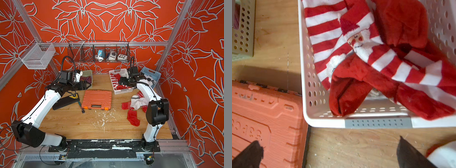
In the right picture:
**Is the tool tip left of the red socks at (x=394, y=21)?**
yep

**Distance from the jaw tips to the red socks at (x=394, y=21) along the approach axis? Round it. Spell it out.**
five inches

